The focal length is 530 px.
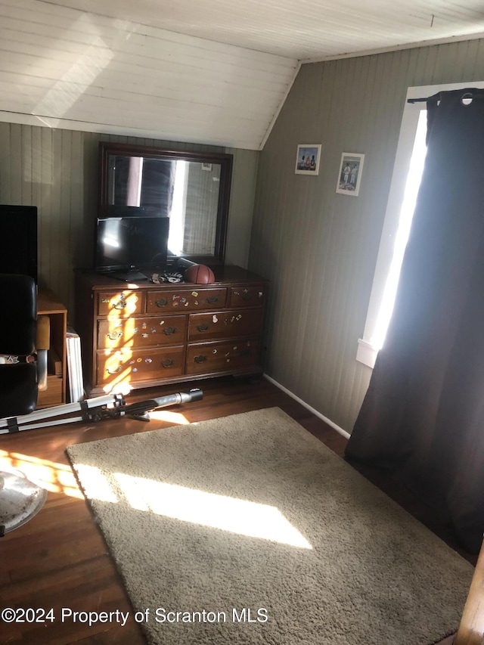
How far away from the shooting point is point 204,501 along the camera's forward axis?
102 inches

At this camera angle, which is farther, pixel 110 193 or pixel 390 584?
pixel 110 193

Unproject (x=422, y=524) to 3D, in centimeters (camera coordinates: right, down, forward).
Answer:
(88, 99, 261)

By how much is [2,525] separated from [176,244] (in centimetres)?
224

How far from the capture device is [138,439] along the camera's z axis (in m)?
3.06

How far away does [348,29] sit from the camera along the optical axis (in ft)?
8.58

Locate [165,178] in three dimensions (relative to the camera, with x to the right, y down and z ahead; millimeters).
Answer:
(-526, -995, 3699)

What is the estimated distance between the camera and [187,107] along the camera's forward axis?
354 centimetres

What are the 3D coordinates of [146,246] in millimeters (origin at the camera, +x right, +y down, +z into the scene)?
(-646, -511, 3607)

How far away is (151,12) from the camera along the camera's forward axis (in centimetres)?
270

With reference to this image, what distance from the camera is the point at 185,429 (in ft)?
10.6

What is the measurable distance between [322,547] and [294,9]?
2399mm

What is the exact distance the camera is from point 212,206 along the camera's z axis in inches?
156

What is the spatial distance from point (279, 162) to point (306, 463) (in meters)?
2.13

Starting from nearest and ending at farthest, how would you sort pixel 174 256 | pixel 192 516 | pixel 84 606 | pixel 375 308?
1. pixel 84 606
2. pixel 192 516
3. pixel 375 308
4. pixel 174 256

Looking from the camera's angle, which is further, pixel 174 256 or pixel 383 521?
pixel 174 256

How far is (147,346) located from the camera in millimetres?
3523

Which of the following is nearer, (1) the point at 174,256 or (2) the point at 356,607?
(2) the point at 356,607

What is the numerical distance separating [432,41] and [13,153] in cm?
243

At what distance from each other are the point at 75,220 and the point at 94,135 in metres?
0.56

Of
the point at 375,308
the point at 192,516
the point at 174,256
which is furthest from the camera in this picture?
the point at 174,256

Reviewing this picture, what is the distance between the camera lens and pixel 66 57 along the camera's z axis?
2.99 metres

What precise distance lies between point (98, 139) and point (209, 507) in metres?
2.40
